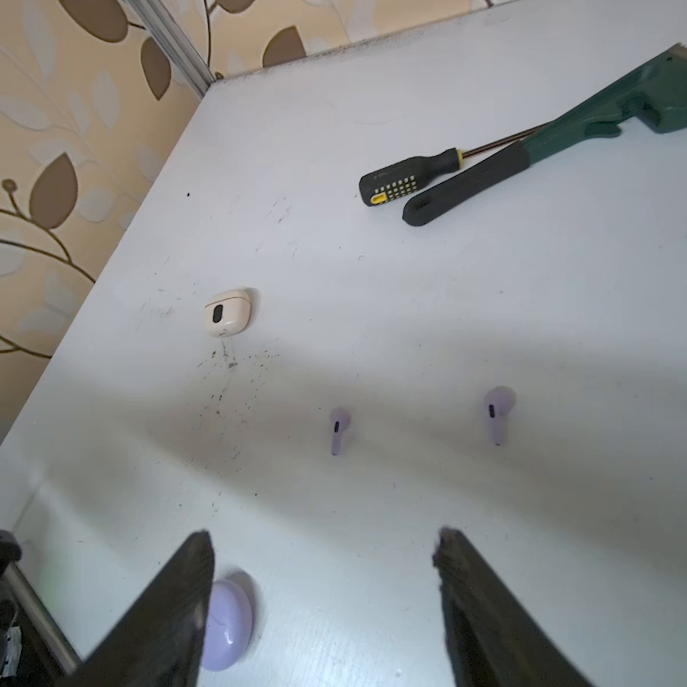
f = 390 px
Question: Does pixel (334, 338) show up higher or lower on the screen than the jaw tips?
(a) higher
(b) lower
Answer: a

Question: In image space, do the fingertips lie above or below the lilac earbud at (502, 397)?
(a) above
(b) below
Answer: b

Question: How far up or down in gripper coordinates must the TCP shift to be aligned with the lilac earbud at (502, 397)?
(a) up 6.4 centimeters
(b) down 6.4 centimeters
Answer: b

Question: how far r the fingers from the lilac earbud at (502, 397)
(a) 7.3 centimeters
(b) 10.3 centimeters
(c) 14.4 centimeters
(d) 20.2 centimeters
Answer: d

